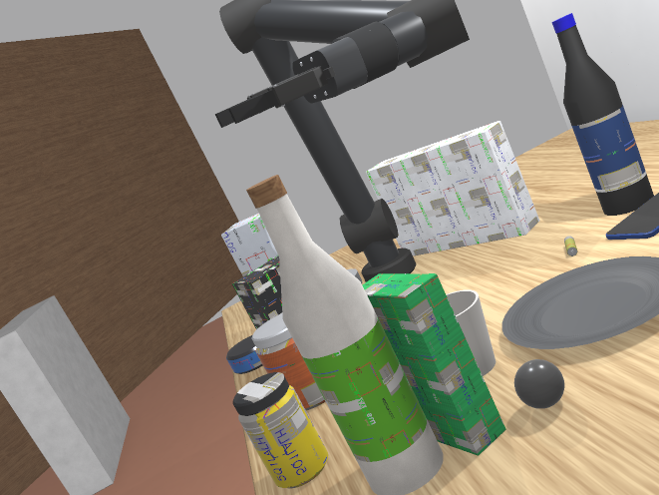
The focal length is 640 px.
Prompt: Compute the norm of the vector from the box at (436, 359) to the plate at (593, 302).
Response: About 28cm apart.

Prompt: Estimate depth: the plate at (593, 302).
Response: Approximately 73cm.

Prompt: Work out how much farther the jar at (280, 430) lies from the camera than the box at (436, 359) does.
Response: Depth difference is 9cm.

Prompt: Would you say the bottle at (348, 354) is behind point (585, 34), depth-wise, from the camera's view? (Y/N)
Response: N

Prompt: Distance of point (460, 363) from the lens?
Response: It's about 56cm away.

